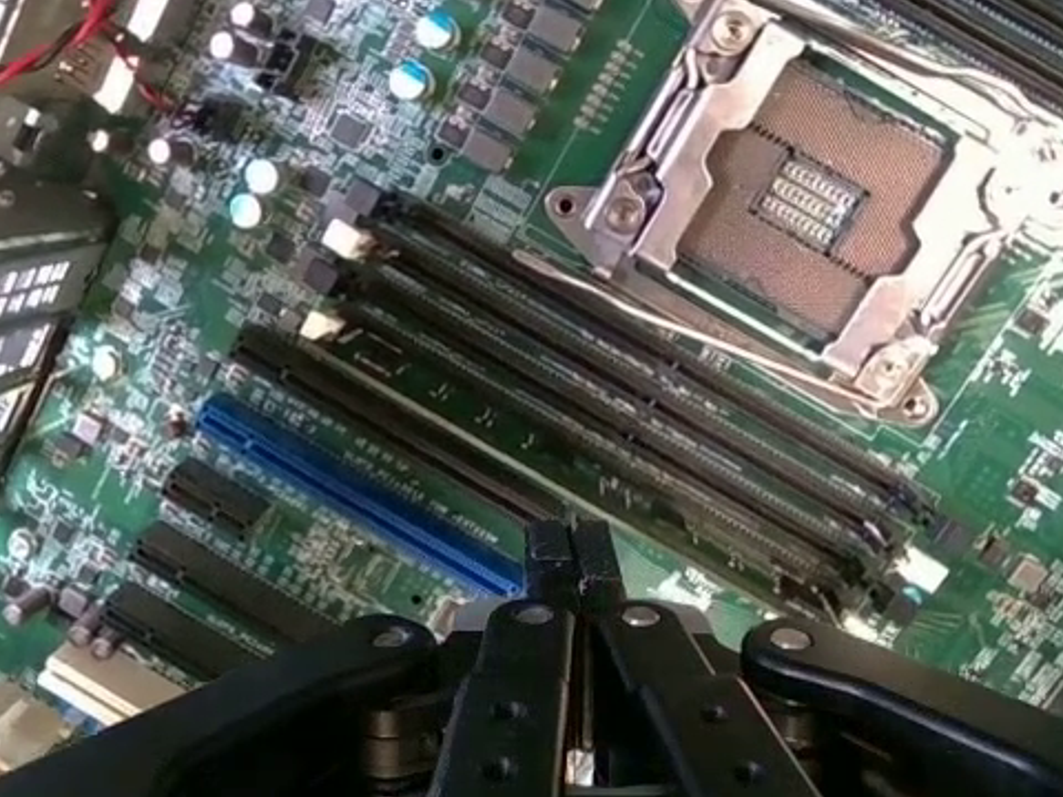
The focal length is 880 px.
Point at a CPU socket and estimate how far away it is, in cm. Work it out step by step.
Position in the image: (811, 193)
Edge pixels: (747, 346), (903, 52)
Span in the image = √((903 - 747)² + (346 - 52)²) = 333 px
True span ≈ 7.3 cm
Distance from the camera = focal length · true span / span in the image = 880 · 7.3 / 333 = 19.3 cm
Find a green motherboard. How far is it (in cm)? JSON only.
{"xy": [1059, 457], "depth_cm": 19.9}
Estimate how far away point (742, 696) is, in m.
0.089
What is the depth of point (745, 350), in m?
0.204
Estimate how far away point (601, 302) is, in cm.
20.4
